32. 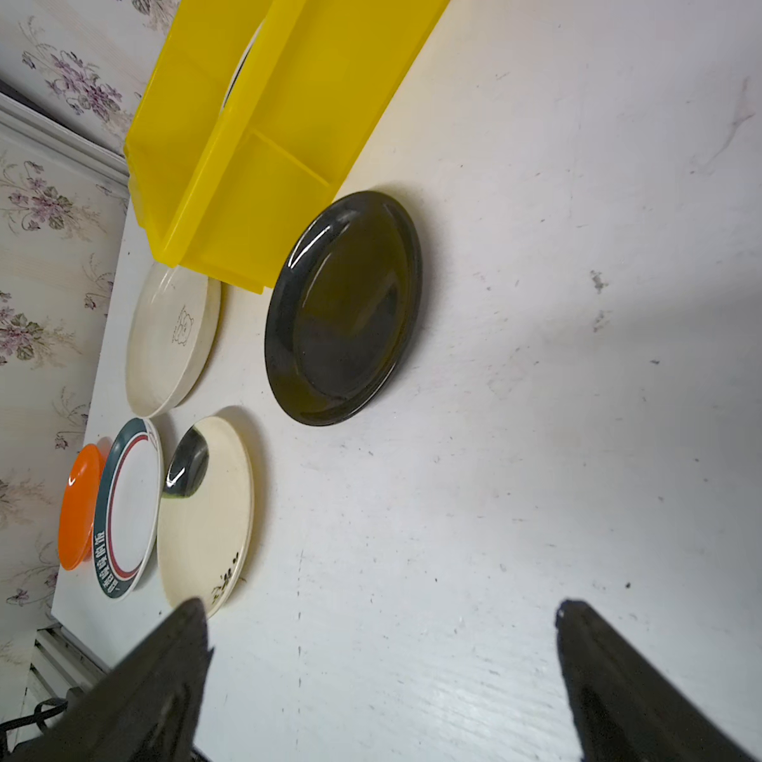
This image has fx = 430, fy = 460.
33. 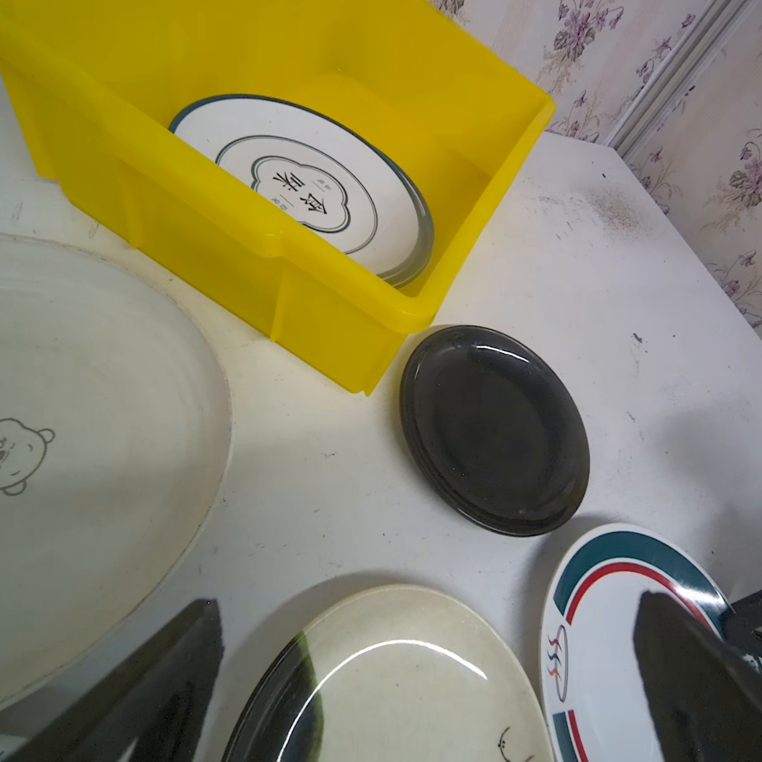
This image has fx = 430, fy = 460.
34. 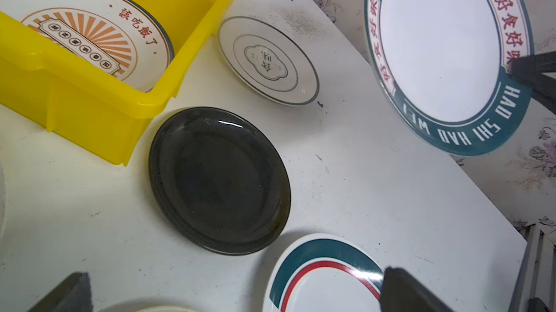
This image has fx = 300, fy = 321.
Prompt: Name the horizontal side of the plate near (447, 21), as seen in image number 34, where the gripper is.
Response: left

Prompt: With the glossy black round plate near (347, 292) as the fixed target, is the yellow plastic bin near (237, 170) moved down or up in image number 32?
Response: down

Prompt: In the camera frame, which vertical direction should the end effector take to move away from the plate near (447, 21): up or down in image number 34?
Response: down

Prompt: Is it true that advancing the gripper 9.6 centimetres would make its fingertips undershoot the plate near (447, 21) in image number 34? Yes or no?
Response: yes

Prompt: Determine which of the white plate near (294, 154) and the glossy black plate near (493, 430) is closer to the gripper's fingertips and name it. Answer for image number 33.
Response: the glossy black plate

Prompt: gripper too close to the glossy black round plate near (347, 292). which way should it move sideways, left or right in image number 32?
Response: right

